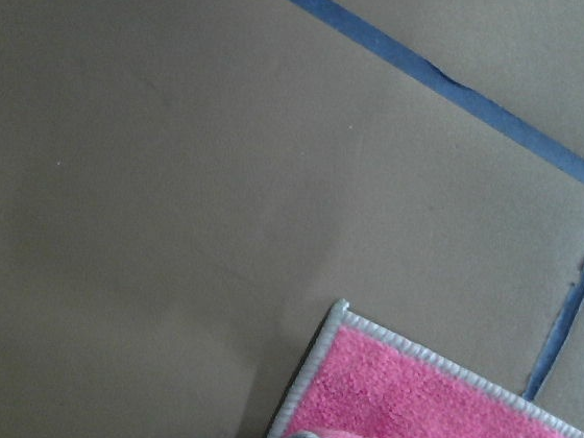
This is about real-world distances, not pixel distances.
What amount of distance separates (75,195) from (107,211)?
0.045 feet

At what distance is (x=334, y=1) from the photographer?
206mm

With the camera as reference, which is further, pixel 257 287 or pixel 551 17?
pixel 551 17

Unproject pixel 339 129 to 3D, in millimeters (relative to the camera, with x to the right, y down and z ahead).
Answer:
(20, -38, 207)

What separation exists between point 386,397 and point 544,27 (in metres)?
0.182

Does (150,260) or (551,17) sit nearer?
(150,260)

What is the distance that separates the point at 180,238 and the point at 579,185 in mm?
183

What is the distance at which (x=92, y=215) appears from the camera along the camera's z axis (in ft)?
0.621

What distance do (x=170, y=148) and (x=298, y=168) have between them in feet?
0.175

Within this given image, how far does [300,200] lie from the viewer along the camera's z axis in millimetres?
204

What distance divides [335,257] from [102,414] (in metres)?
0.112

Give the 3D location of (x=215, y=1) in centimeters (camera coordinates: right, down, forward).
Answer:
(-3.2, -9.0, 19.8)

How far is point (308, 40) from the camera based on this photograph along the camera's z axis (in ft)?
0.671

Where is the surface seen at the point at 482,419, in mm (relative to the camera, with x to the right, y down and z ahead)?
(84, 89, 218)

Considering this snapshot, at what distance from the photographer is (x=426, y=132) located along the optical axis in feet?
0.702

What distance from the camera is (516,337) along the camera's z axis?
0.729ft

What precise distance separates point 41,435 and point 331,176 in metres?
0.154

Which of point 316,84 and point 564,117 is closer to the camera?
point 316,84

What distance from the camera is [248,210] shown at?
0.657 feet

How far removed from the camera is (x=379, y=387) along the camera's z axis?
0.208 metres

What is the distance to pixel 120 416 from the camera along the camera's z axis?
191mm
